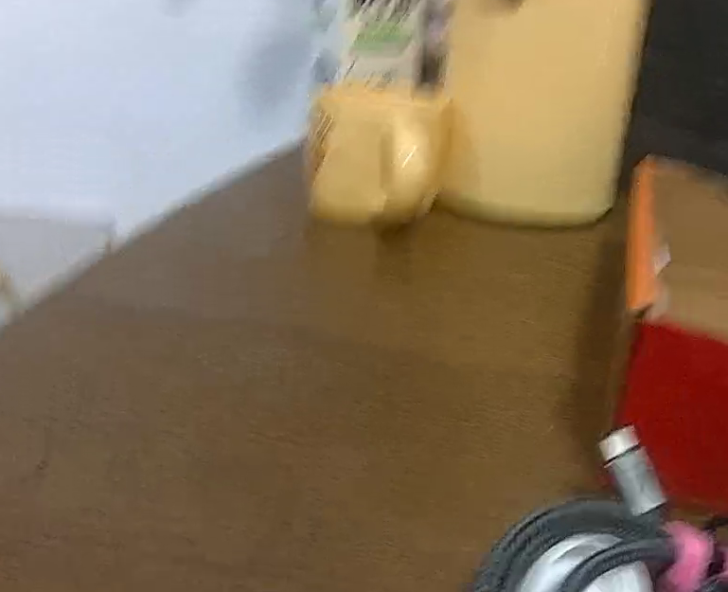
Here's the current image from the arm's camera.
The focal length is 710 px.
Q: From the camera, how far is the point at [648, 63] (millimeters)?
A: about 554 millimeters
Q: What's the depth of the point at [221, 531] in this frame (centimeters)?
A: about 21.8 centimeters
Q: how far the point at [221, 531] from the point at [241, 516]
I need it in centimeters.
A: about 1.0 centimeters
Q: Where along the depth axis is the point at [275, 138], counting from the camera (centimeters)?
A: about 82.9 centimeters
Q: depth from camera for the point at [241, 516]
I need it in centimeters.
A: about 22.5 centimeters
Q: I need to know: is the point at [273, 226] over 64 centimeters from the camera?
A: no
